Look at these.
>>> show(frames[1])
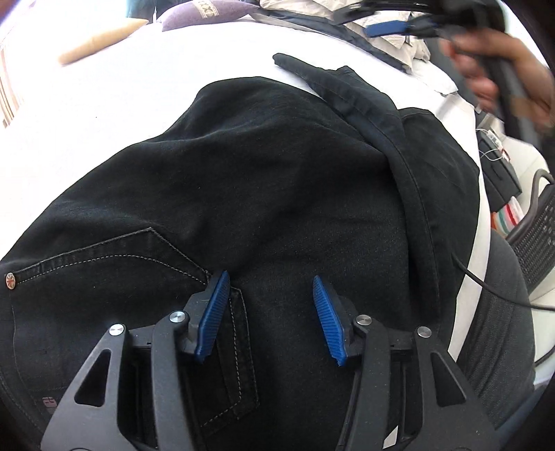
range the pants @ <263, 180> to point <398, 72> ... 83.8cm.
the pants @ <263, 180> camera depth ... 13.2cm.
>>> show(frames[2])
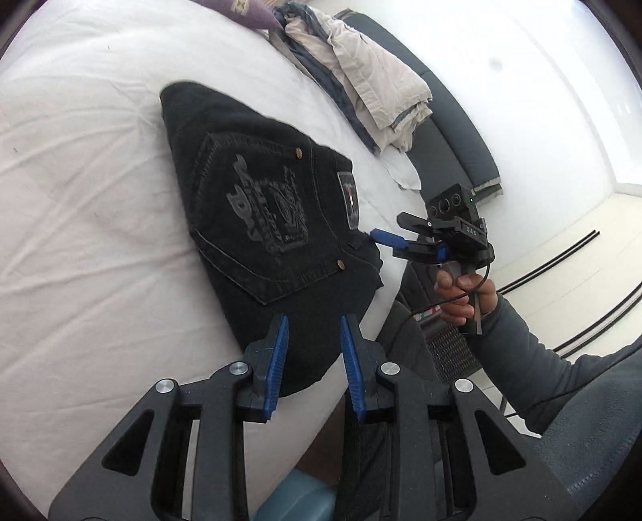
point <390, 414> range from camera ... 6.3cm.
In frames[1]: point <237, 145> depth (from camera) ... 13.1cm.
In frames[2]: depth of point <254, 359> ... 8.3cm.
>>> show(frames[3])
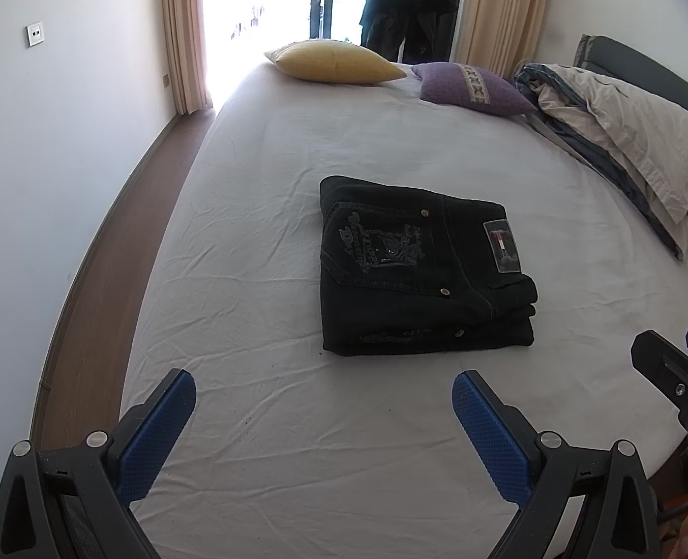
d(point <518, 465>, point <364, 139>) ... 47.1cm.
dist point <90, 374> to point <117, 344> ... 15.1cm.
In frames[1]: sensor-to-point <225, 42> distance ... 34.0cm.
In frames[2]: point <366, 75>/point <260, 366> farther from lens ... Point <366, 75>.
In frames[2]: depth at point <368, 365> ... 8.1cm.
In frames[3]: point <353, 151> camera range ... 41.8cm.
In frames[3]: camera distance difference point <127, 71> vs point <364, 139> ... 62.3cm.
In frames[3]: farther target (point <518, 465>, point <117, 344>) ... Point <117, 344>.
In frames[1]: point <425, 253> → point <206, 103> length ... 20.1cm.
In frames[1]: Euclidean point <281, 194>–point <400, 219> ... 8.7cm.
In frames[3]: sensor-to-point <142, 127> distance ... 139.7cm.
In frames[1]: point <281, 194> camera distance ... 13.1cm.
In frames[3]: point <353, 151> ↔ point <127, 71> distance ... 160.4cm.
